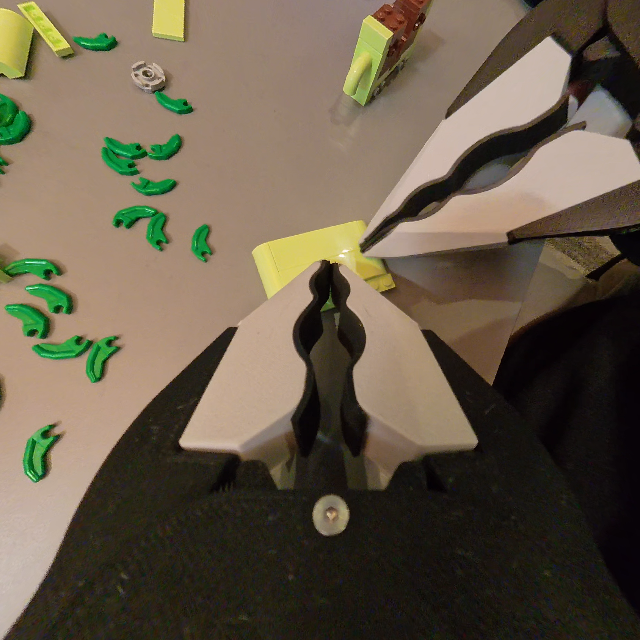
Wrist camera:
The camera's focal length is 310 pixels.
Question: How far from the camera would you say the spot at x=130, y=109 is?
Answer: 16.1 centimetres

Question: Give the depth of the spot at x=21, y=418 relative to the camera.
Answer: 12.6 centimetres

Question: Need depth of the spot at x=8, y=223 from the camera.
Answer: 14.0 centimetres

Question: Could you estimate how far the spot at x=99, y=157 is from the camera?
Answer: 15.3 centimetres

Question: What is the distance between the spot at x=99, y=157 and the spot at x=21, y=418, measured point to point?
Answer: 12.1 centimetres

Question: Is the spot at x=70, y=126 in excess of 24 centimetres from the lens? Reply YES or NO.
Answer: NO

